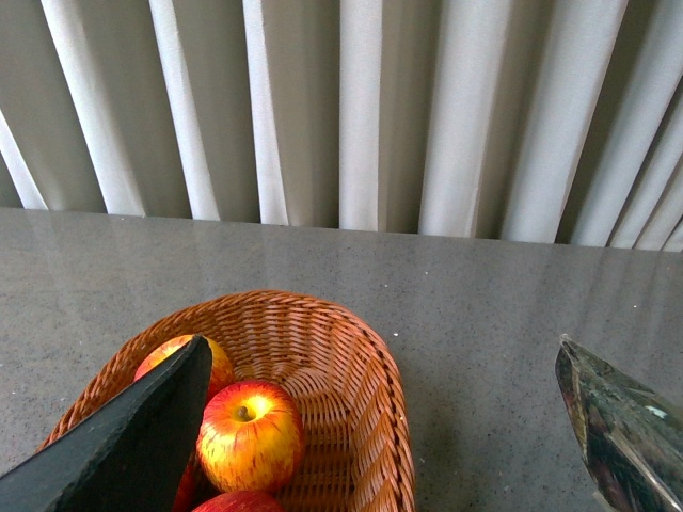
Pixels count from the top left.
Input: What left/right and up/down correction puts the apple at pixel 250,442 dead ahead of the jaws? Roughly is fine.
Output: left: 64 mm, then down: 157 mm
Input: What is the distance between the camera and the basket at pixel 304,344? Roughly is fine.
Output: 407 mm
Input: Is the basket to your left, gripper-wise?
Output: yes
Input: What's the depth to the apple at pixel 250,442? Roughly is fine.
Output: 260 mm
